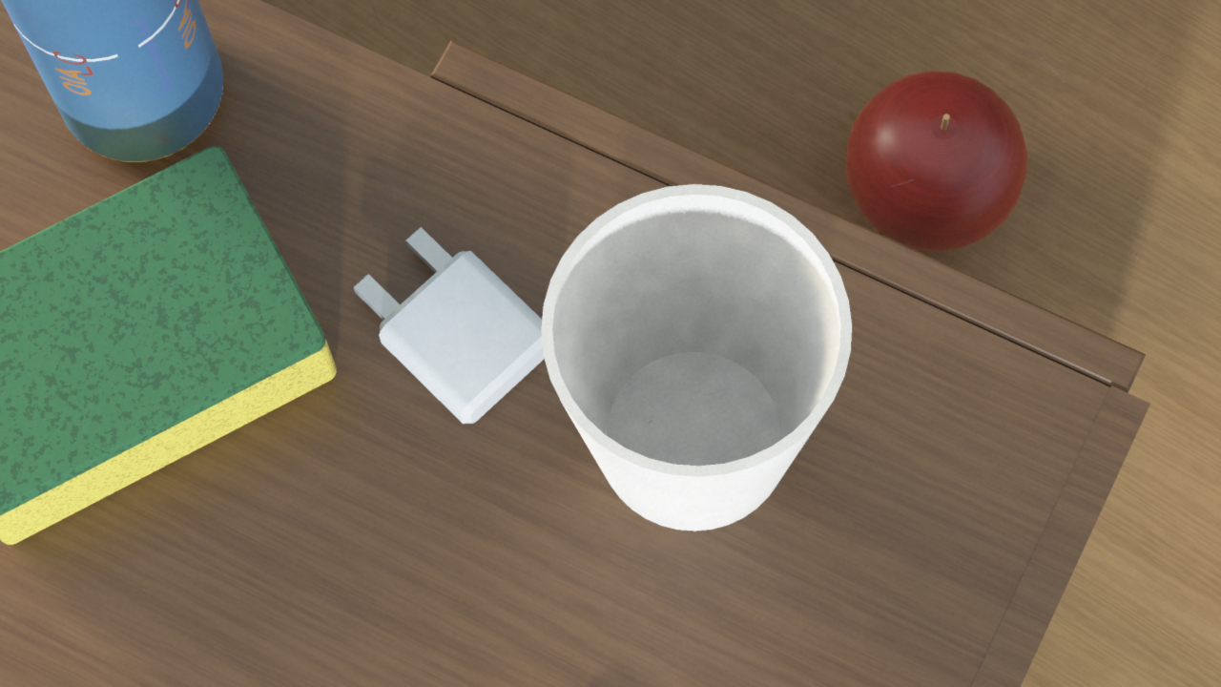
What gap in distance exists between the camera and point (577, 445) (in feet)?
2.677

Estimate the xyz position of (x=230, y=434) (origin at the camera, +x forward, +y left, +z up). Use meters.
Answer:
(0.819, 0.116, -0.028)

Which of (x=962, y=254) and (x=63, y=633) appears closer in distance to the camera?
(x=63, y=633)

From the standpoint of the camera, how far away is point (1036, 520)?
2.641 ft

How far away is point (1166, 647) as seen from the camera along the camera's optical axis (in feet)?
3.457

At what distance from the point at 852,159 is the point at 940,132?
4.0 cm

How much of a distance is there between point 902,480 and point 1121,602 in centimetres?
28.1

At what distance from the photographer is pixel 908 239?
3.534 feet

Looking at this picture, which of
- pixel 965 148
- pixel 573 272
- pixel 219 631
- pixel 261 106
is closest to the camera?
pixel 573 272

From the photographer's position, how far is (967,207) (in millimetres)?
1059

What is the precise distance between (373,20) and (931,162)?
10.10 inches

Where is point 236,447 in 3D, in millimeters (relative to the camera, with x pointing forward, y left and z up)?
(818, 114, -32)

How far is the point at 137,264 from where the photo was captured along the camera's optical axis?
0.802 m

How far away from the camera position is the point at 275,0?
1.156 meters

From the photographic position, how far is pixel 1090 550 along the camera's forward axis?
42.02 inches

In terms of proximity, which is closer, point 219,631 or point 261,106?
point 219,631

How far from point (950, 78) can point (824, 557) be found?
0.326 meters
